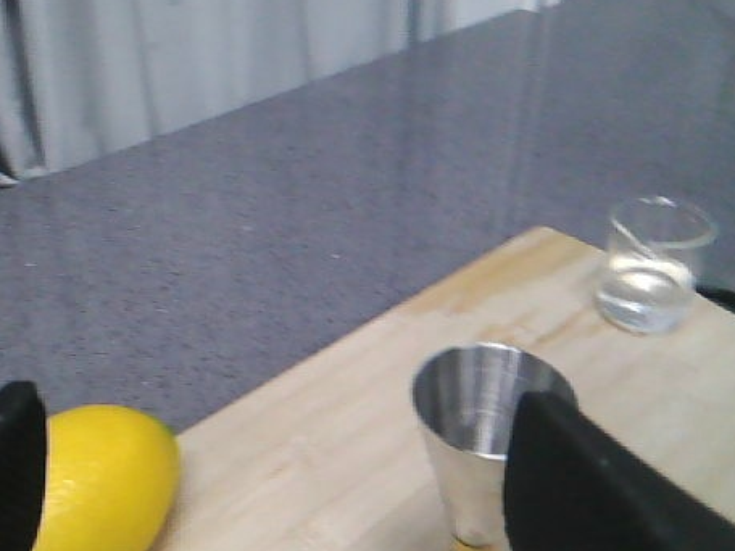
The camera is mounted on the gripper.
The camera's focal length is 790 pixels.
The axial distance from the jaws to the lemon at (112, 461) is 146 millimeters.
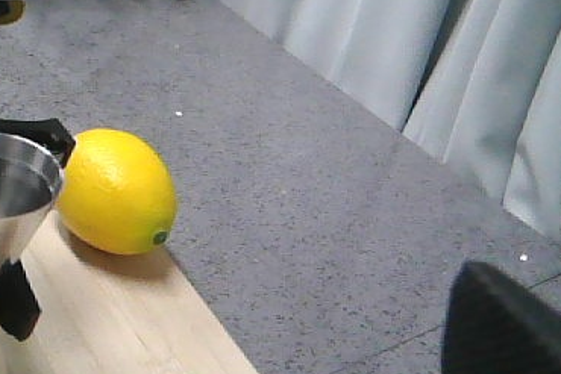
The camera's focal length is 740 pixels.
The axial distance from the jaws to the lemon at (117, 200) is 261 millimeters.
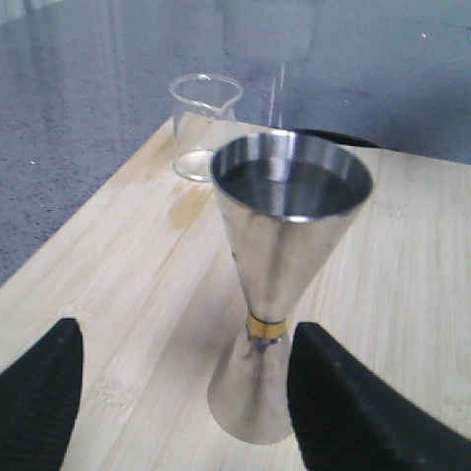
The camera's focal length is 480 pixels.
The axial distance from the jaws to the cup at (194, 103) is 220 millimeters.
